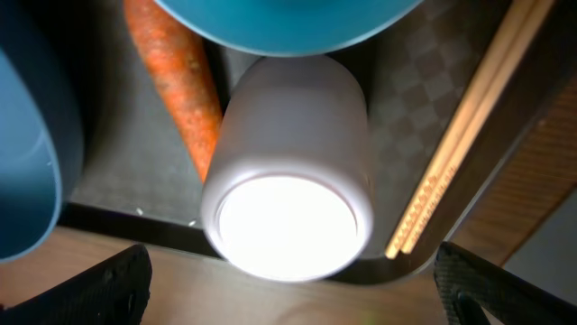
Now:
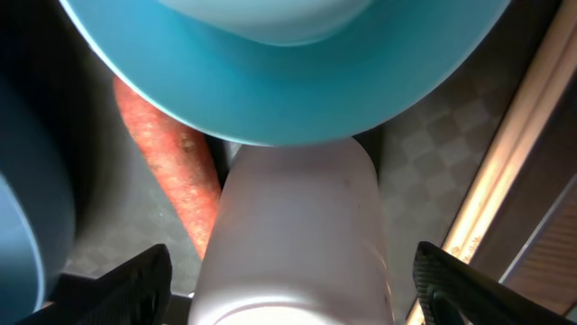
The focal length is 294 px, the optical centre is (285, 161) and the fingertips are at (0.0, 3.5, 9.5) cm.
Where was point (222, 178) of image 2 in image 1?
[223, 106]
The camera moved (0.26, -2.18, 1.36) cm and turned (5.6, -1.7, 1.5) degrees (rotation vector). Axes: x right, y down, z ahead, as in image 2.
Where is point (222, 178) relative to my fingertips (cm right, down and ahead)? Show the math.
In image 1: (223, 106)
Lens distortion: small
With the camera's turn undone = (223, 106) rotated by (-5.6, 1.7, -1.5) degrees = (232, 137)
Disparity in y = 137 − 178 = -41 px
Pixels from centre = 137 − 161 = -24 px
Depth = (focal length × move down − pixels from centre × move ahead) ÷ disparity = (294 × (-2.18) − (-24) × 1.36) ÷ (-41) = (-640.92 − (-32.64)) ÷ (-41) = -608.28 ÷ (-41) = 14.8 cm
Right of the camera = (x − centre x) × depth ÷ focal length = (222 − 285) × 14.8 ÷ 294 = -3.2 cm
Down from the camera = (y − centre y) × depth ÷ focal length = (178 − 161) × 14.8 ÷ 294 = 0.9 cm
Offset = (right, down, depth) − fingertips = (-3.2, 0.9, 14.8) − (0.0, 3.5, 9.5) = (-3.2, -2.6, 5.3) cm
Is that point where the fingertips would close? no
